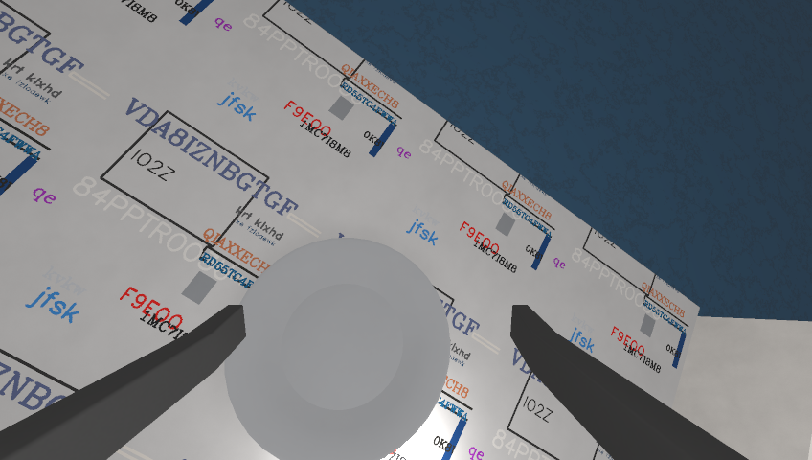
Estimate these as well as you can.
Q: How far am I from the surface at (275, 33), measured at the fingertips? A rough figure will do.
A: Approx. 426 millimetres.
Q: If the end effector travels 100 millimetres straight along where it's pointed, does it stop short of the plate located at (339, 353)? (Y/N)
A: Y.
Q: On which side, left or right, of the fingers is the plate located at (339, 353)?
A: Left.
